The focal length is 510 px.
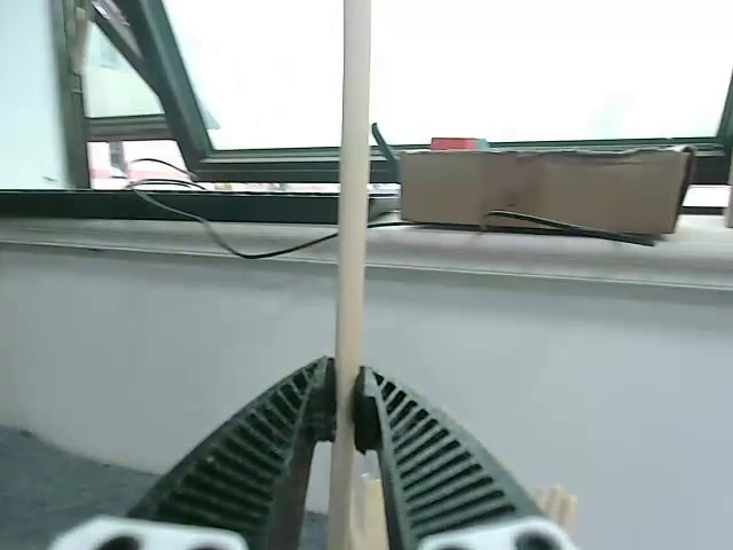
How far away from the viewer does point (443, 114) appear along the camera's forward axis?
71.2 centimetres

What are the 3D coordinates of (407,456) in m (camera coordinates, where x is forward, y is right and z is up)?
(0.094, 0.005, -0.033)

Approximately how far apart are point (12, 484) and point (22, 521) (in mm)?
77

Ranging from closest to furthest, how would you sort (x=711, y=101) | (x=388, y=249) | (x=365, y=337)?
1. (x=388, y=249)
2. (x=365, y=337)
3. (x=711, y=101)

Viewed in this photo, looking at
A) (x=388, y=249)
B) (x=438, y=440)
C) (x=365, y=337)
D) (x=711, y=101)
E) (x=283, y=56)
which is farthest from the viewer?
(x=283, y=56)

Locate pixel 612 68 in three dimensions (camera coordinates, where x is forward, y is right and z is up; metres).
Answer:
(0.624, 0.279, 0.250)

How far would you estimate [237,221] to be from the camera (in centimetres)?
41.1

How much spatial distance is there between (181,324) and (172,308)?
0.017m

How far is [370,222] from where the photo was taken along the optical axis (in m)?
0.382

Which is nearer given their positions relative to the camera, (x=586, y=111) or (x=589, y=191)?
(x=589, y=191)

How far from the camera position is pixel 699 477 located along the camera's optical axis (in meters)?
0.364

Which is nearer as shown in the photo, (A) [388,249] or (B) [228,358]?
(A) [388,249]

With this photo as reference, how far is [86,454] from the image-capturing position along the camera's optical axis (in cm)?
57.6

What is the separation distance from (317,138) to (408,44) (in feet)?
0.649

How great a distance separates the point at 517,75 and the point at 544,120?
6.8cm

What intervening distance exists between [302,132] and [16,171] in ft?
1.240

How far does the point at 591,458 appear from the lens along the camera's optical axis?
387mm

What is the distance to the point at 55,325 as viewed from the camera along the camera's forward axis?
54.9 centimetres

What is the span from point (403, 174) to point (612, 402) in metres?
0.221

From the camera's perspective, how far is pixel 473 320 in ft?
1.285

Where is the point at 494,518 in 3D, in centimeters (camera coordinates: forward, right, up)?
(8.0, 1.8, -3.7)

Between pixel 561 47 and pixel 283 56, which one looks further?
pixel 283 56

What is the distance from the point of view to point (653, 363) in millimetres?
355
